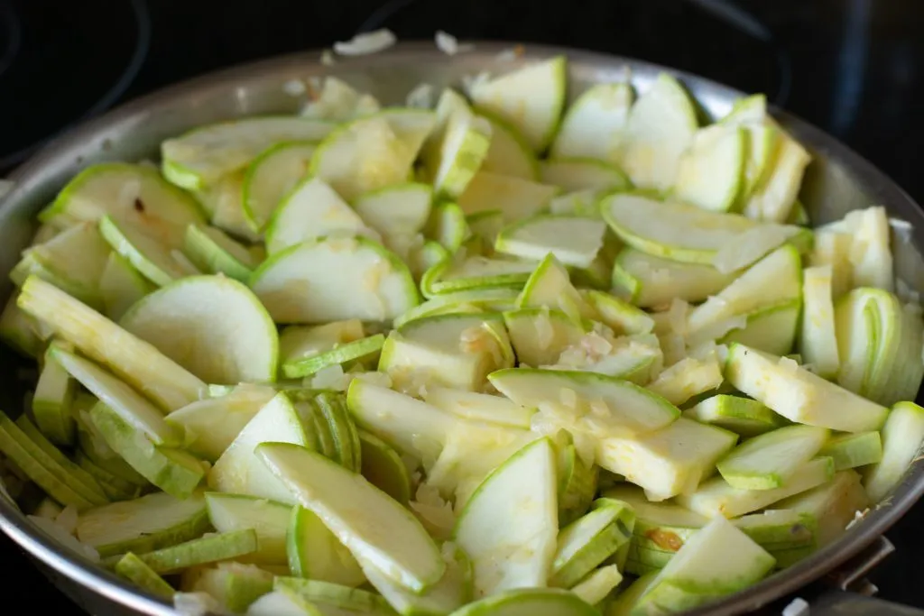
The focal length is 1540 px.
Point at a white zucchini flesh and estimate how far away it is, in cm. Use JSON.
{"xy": [357, 514], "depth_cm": 37.9}
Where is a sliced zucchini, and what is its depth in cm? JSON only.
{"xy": [586, 396], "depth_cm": 40.4}
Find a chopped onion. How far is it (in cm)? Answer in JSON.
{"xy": [366, 42], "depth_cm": 53.8}
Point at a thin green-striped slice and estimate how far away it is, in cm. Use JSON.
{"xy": [231, 146], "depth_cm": 50.1}
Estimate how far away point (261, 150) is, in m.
0.504
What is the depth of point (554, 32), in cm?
61.1
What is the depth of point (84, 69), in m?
0.561
